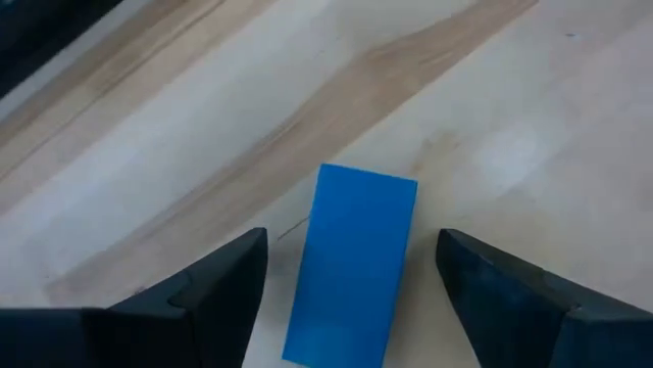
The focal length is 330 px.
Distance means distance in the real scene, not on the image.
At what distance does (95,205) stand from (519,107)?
5.53 inches

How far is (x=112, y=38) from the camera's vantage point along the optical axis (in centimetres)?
11.2

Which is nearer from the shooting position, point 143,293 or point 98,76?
point 143,293

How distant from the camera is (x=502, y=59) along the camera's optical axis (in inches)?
3.91

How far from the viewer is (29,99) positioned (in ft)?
0.375

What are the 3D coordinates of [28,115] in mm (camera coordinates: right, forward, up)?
(-105, 114, 25)

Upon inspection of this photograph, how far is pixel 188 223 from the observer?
0.108 m

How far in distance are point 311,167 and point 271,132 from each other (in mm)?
17

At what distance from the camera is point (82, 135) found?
4.42 inches

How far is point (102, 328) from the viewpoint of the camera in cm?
3.7

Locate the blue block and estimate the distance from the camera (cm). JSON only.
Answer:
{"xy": [352, 266], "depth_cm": 8.7}

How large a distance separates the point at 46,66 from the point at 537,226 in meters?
0.170

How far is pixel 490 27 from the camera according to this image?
0.100m

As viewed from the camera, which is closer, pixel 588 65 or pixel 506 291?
pixel 506 291

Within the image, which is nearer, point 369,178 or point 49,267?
point 369,178

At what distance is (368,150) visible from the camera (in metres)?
0.103

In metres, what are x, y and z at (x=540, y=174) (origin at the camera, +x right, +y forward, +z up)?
(0.063, 0.098, 0.004)
